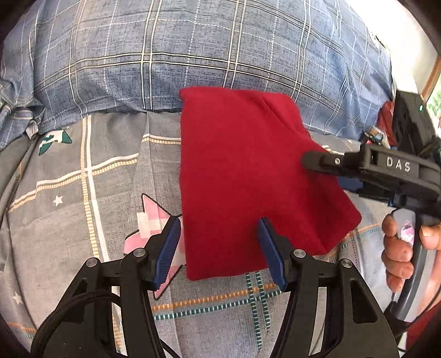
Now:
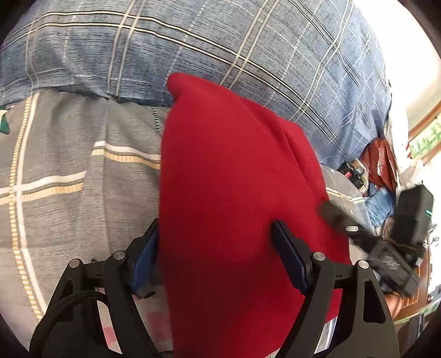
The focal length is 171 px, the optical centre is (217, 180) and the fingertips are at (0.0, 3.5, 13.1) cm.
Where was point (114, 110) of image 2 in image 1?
[152, 117]
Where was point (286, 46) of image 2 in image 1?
[264, 43]
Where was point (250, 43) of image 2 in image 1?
[234, 50]
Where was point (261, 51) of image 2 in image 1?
[245, 53]
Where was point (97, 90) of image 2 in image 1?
[136, 108]
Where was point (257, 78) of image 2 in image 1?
[249, 74]
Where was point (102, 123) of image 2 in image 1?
[145, 126]
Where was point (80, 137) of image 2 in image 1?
[132, 136]
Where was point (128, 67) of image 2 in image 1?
[155, 88]
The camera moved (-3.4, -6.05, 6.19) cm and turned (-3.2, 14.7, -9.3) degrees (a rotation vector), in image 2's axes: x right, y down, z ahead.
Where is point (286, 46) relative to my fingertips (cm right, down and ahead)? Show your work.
In image 1: (264, 43)
Lens distortion: too large to triangulate
Depth ≈ 18.1 cm
Right of the camera ≈ 10.3 cm
Down from the camera ≈ -20.2 cm
From the fingertips = (right, down, depth) - fingertips = (10.3, -20.2, 18.1) - (0.0, 3.5, 13.1) = (10.3, -23.7, 5.0) cm
Between the fingers? no
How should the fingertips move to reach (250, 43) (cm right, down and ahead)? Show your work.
In image 1: (234, 50)
Lens distortion: too large to triangulate
Depth ≈ 16.8 cm
Right of the camera ≈ 4.3 cm
Down from the camera ≈ -18.1 cm
From the fingertips = (right, down, depth) - fingertips = (4.3, -18.1, 16.8) - (0.0, 3.5, 13.1) = (4.3, -21.6, 3.7) cm
Between the fingers? no
